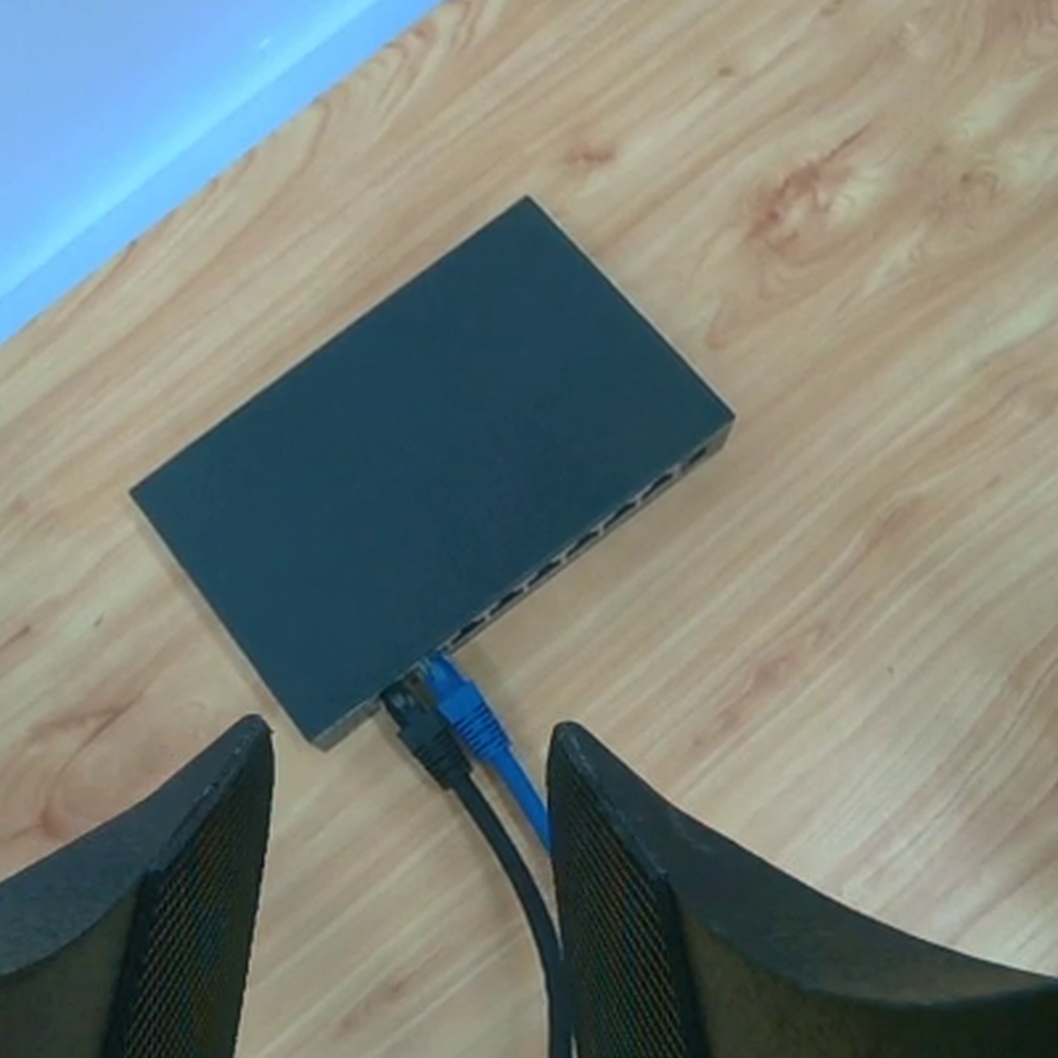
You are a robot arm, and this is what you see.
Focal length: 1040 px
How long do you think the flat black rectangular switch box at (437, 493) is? Approximately 6.2 inches.
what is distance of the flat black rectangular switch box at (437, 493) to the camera About 12.1 inches from the camera.
